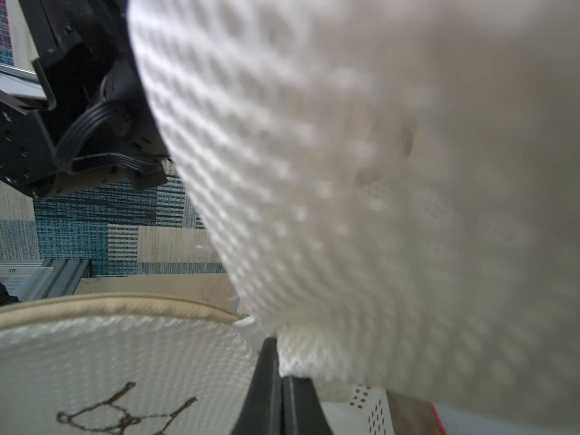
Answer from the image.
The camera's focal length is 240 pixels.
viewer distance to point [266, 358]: 8.1 centimeters.
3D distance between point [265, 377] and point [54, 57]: 20.6 centimeters.
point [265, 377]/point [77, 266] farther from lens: Point [77, 266].
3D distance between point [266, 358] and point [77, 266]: 75.5 centimeters.
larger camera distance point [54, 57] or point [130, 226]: Point [130, 226].
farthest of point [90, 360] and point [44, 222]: Point [44, 222].
